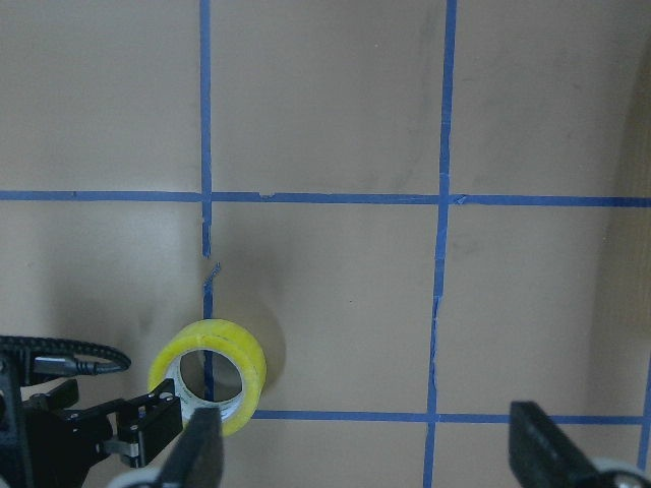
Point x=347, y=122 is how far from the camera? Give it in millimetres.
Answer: 475
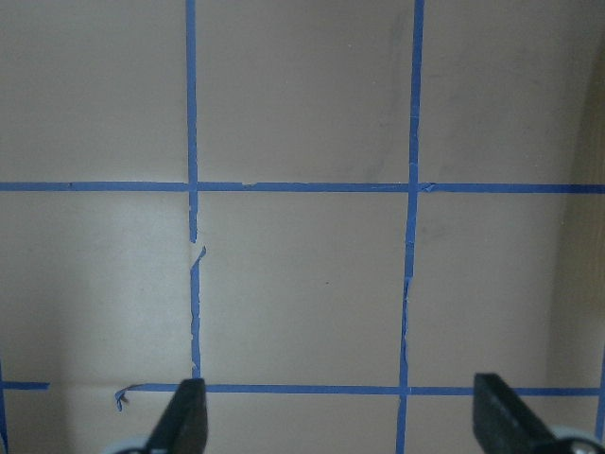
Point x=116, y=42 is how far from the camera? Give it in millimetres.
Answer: 468
